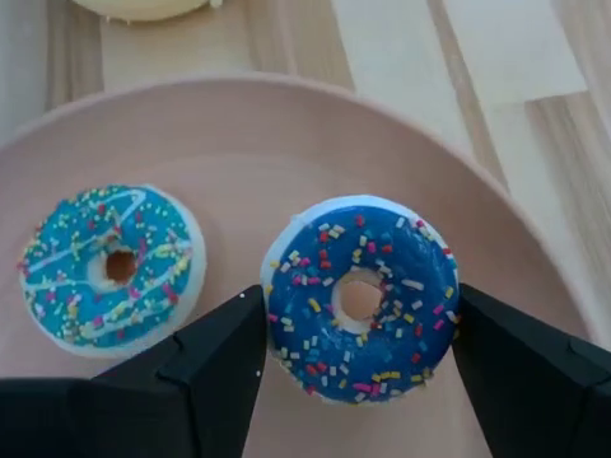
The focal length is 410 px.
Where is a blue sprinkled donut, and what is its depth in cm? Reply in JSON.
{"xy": [359, 239], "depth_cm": 8.6}
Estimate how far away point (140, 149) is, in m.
0.113
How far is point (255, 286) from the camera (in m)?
0.102
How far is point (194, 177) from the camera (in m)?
0.116
